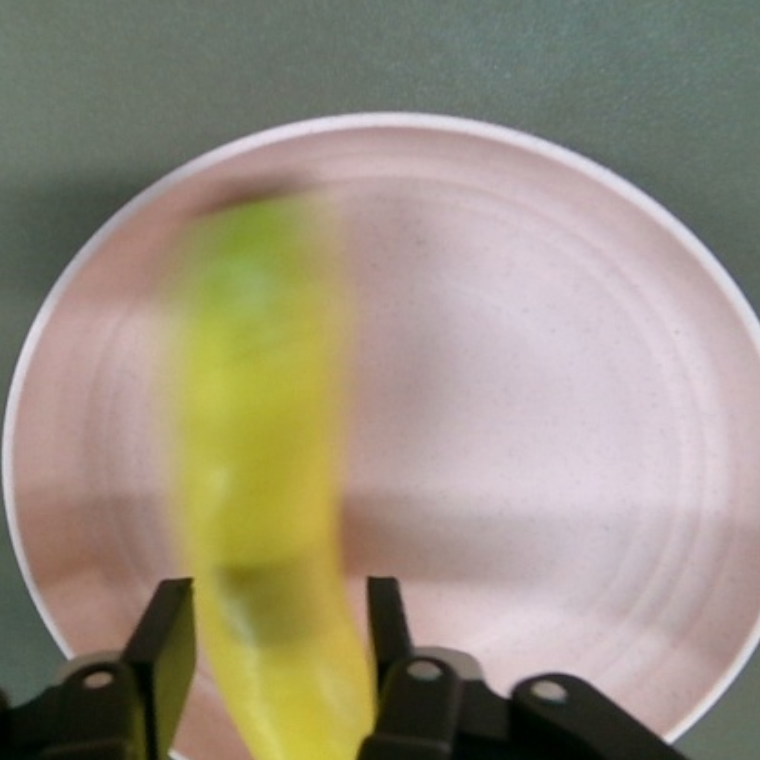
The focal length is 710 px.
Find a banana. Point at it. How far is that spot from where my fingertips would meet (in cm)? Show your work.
Where the fingertips would meet: pixel (278, 615), depth ≈ 16.4 cm
Banana: pixel (260, 306), depth ≈ 13.9 cm
Forward = object depth - fingertip depth = 13.9 - 16.4 = -2.5 cm
Right of the fingertips ≈ -0.2 cm
Down from the fingertips ≈ -7.0 cm
Distance = sqrt(forward^2 + right^2 + down^2) = sqrt((-2.5)^2 + (-0.2)^2 + (-7.0)^2) = 7.4 cm
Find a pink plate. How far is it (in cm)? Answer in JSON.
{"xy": [577, 466], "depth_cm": 18.6}
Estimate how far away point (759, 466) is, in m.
0.167
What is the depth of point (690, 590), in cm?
18.2
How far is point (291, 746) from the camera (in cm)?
13.8
